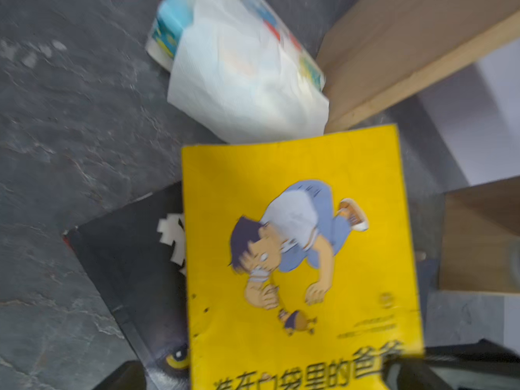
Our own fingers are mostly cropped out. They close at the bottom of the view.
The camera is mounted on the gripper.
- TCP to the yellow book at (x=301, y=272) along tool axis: 7.5 cm
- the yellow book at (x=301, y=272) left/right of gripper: right
